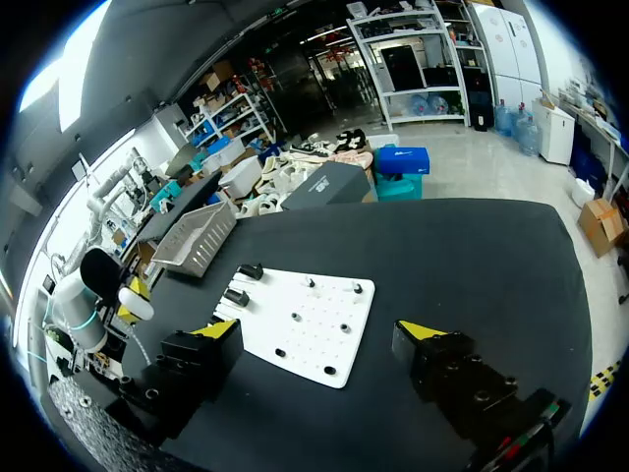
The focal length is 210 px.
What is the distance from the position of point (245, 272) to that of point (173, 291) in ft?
1.154

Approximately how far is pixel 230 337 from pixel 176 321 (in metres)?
0.489

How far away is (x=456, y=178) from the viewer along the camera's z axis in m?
1.415

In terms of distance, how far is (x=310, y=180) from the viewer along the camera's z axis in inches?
33.55

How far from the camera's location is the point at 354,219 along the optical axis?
40.5 centimetres

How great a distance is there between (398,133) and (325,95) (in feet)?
6.978

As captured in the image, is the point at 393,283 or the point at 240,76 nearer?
the point at 393,283

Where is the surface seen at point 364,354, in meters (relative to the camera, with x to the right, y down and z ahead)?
(0.057, 0.135, 0.232)

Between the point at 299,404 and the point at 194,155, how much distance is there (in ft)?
14.633

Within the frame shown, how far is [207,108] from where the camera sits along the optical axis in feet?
9.703

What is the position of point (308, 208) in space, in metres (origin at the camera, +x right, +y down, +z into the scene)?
(-0.026, -0.092, 0.497)

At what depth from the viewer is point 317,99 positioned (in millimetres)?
3570

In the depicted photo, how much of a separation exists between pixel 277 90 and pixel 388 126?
2169 millimetres

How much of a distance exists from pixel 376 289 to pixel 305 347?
0.429 ft

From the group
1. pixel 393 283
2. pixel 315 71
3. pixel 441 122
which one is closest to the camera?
pixel 393 283

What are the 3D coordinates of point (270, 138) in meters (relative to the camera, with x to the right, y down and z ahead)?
(-0.838, -1.902, 3.197)

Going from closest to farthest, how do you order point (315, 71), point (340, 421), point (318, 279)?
point (340, 421), point (318, 279), point (315, 71)

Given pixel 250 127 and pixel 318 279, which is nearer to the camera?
pixel 318 279

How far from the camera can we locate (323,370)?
8.98 inches

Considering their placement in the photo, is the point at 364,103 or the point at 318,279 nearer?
the point at 318,279

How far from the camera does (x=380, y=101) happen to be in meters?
2.350

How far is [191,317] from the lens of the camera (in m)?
0.410

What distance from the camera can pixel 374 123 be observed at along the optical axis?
2936 millimetres
